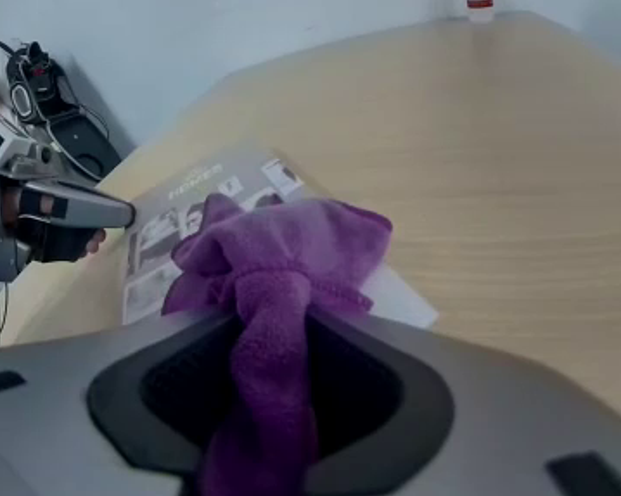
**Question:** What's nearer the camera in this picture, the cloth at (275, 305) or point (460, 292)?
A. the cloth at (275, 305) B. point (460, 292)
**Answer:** A

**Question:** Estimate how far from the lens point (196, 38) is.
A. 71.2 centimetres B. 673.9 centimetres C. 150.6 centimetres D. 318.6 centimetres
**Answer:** A

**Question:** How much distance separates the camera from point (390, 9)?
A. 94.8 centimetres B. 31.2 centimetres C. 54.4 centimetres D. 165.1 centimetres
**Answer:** C

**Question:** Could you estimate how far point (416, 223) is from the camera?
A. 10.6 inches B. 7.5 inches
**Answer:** B

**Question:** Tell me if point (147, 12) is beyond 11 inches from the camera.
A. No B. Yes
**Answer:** B

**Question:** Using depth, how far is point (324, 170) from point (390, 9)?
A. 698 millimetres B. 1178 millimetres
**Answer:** A

